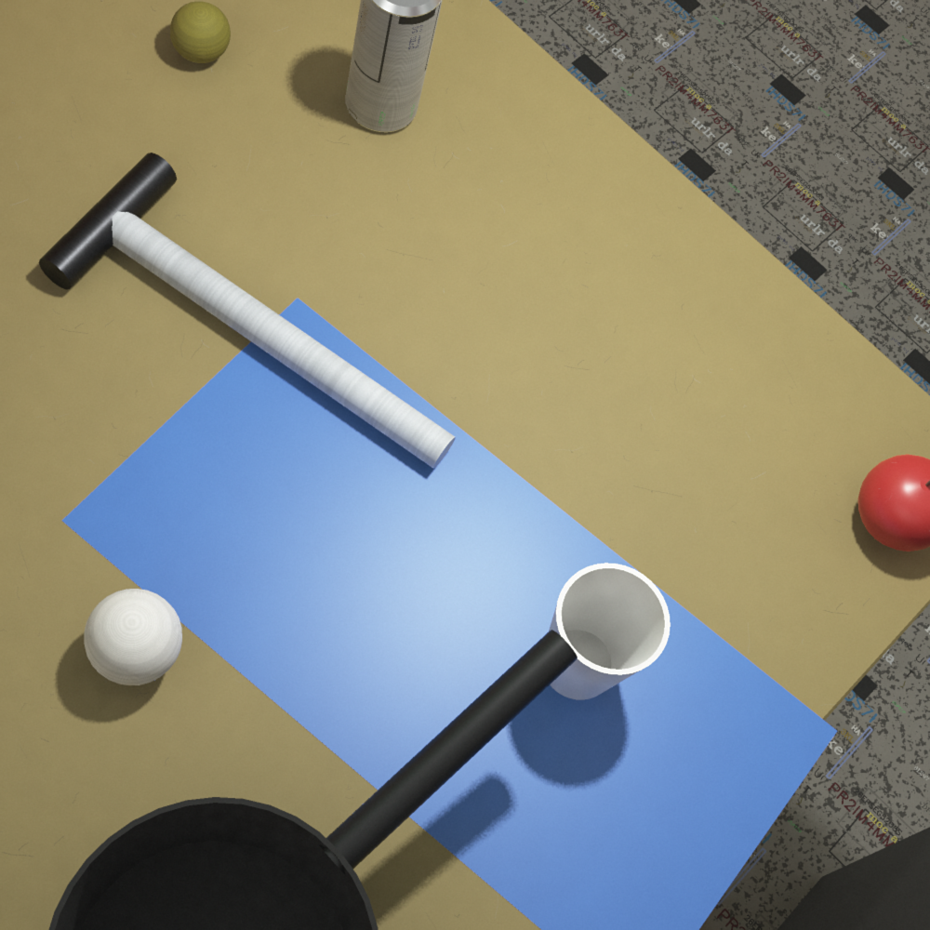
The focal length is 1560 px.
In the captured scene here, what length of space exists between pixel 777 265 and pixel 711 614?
11.05 inches

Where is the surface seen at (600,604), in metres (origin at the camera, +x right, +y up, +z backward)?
(0.083, -0.086, -0.963)

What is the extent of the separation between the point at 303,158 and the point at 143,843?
50.0 cm

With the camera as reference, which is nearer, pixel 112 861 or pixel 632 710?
pixel 112 861

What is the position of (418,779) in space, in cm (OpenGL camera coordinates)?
(-2.5, -16.8, -83.5)

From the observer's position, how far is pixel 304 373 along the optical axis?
1023 millimetres

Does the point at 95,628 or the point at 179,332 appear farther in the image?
the point at 179,332

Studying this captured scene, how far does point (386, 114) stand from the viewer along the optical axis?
1108mm

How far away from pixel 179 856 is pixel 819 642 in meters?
0.431

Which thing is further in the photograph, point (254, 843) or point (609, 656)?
point (609, 656)

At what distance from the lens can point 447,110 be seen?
1.150 m

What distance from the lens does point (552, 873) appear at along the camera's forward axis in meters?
0.932

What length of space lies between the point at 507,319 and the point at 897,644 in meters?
1.040

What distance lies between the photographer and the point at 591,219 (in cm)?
113.1

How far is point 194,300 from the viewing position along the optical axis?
40.81 inches

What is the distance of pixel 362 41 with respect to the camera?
3.463 feet

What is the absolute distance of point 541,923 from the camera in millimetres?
919
